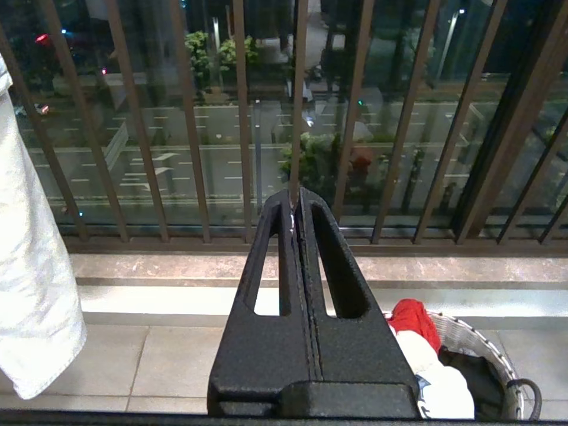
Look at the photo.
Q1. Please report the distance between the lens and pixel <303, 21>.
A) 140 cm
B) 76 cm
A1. B

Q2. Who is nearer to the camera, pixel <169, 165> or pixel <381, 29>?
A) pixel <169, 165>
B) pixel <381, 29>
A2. B

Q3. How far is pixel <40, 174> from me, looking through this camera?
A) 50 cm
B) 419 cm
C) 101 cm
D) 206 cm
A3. C

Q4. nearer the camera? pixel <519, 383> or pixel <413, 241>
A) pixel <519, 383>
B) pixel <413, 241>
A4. A

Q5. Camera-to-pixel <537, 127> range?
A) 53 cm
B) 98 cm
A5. B

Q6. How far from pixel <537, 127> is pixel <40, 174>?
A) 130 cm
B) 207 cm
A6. A

